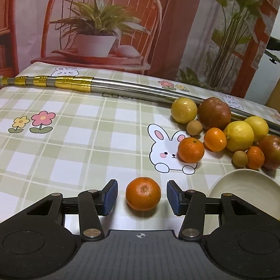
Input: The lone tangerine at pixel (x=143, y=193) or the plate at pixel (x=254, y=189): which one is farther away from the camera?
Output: the plate
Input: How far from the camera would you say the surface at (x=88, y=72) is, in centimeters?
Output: 37.0 cm
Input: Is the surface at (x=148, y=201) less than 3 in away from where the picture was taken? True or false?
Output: false
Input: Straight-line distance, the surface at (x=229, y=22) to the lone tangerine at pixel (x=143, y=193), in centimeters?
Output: 65.4 cm
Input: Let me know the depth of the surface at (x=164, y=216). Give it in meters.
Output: 0.159 m
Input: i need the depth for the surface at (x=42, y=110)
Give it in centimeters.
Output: 23.7 cm
